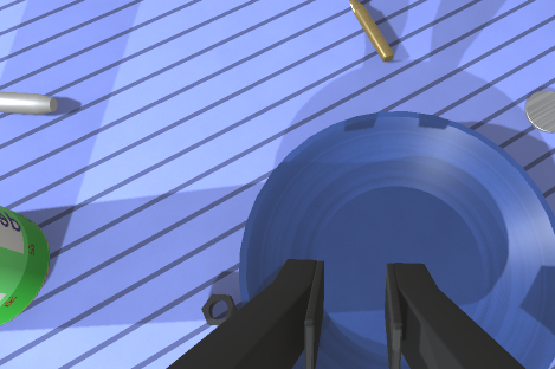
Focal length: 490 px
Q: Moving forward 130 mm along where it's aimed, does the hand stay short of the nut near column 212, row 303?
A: No.
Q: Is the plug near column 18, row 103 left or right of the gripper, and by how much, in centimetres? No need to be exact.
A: 17 cm to the left.
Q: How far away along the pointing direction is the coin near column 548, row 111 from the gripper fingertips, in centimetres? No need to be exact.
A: ~12 cm.
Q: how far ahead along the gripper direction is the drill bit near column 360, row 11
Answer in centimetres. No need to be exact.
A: ~14 cm.
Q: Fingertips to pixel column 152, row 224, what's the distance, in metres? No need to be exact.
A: ~0.12 m.
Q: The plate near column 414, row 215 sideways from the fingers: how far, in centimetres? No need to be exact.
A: 3 cm to the right.
